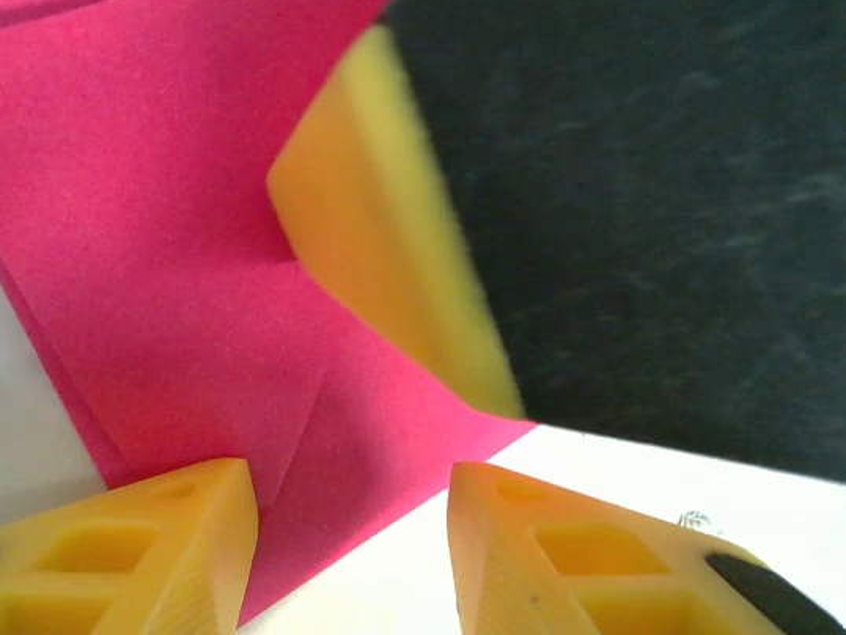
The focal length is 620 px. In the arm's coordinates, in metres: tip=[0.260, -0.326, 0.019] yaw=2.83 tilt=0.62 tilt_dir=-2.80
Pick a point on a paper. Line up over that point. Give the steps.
Paper: at (106, 132)
Going straight down, the gripper lands at: (326, 472)
Error right in the picture ≈ -0.033 m
Error up in the picture ≈ 0.053 m
Picture right, in the arm's axes = (cos(yaw), sin(yaw)) = (cos(2.83), sin(2.83)) = (-0.952, 0.307)
Picture up, in the arm's axes = (-sin(yaw), cos(yaw)) = (-0.307, -0.952)
Move = error right * picture right + error up * picture up = -0.033 * (-0.952, 0.307) + 0.053 * (-0.307, -0.952) = (0.015, -0.061) m
Goal = tip + move = (0.260, -0.326) + (0.015, -0.061) = (0.275, -0.387) m
Length of the move = sqrt(0.015^2 + (-0.061)^2) = 0.063 m
Lined up before the move (within 0.02 m)? 0.063 >= 0.02, so no
